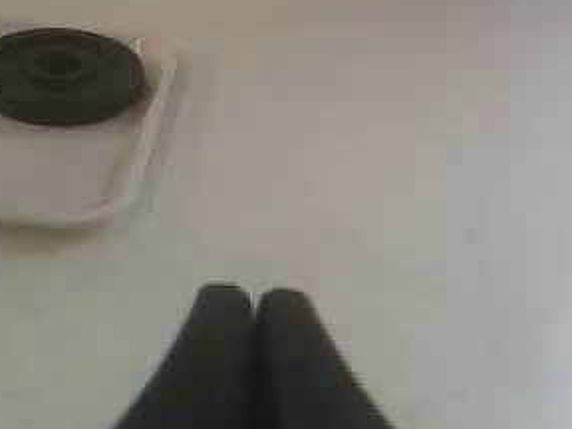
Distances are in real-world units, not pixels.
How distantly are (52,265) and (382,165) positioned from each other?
18.5 centimetres

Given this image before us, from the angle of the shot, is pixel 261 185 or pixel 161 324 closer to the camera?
pixel 161 324

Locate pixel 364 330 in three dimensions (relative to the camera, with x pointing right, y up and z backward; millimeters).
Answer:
(33, -48, -425)

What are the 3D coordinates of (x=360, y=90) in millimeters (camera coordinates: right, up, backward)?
(45, 75, -592)

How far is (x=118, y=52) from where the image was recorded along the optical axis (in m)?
0.58

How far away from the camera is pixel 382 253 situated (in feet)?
1.54

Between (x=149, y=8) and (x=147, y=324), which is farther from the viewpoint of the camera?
(x=149, y=8)

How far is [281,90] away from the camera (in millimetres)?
584

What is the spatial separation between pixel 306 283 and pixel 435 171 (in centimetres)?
12.0

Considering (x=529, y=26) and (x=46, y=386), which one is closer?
(x=46, y=386)

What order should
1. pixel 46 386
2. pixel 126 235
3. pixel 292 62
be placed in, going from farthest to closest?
pixel 292 62 > pixel 126 235 > pixel 46 386

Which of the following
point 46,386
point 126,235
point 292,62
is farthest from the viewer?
point 292,62

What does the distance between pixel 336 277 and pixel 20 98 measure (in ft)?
0.68

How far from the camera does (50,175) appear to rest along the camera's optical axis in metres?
0.49

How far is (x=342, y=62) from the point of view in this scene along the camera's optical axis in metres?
0.62

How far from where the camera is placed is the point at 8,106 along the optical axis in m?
0.53

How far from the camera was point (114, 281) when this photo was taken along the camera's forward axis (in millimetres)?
437

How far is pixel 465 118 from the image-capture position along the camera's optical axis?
1.888 ft

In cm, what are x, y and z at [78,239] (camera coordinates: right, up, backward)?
(-9.6, -1.1, -45.7)

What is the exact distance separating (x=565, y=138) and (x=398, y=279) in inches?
6.74

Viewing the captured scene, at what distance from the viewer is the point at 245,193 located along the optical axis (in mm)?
497

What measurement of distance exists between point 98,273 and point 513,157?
240 mm

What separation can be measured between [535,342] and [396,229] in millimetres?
89
